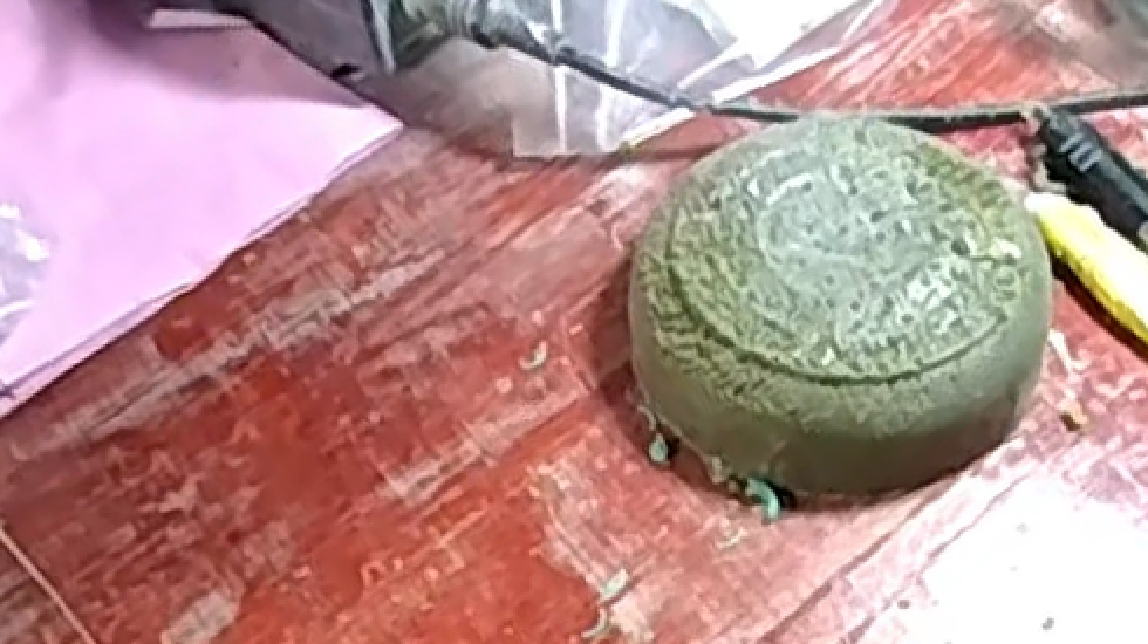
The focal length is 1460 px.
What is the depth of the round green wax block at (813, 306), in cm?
37.8
